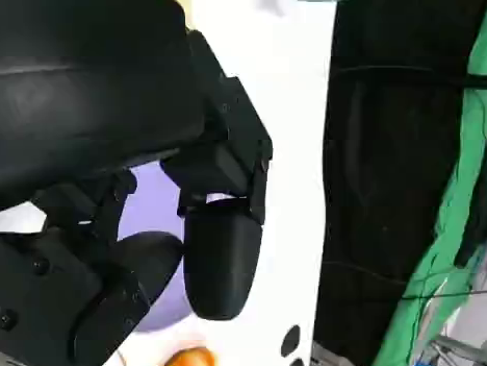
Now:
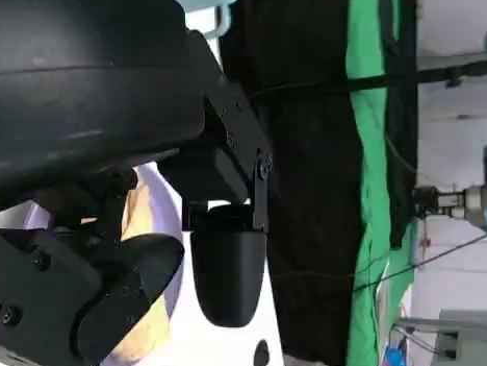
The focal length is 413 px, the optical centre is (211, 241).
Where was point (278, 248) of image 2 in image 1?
[339, 236]
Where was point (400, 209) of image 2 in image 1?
[477, 226]
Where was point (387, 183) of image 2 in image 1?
[473, 195]
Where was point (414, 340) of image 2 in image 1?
[447, 361]
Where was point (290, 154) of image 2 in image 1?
[377, 142]
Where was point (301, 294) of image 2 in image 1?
[345, 287]
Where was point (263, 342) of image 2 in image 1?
[296, 328]
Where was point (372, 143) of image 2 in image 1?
[470, 149]
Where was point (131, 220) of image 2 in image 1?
hidden
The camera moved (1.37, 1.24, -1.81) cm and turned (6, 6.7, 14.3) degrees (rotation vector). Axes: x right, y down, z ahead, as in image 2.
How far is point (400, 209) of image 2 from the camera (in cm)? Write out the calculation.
Same point in image 1: (477, 226)
Lens distortion: small
Without the rotation = (477, 226) rotated by (-6, -6.7, -14.3) degrees = (407, 213)
Shift in x = 407 − 400 = 7 px, too small to triangulate
Estimated depth ≈ 109.9 cm
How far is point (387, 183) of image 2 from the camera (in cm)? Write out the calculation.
Same point in image 1: (473, 195)
Lens distortion: small
Without the rotation = (473, 195) rotated by (-6, -6.7, -14.3) degrees = (395, 187)
Shift in x = 395 − 387 = 8 px, too small to triangulate
Estimated depth ≈ 102.0 cm
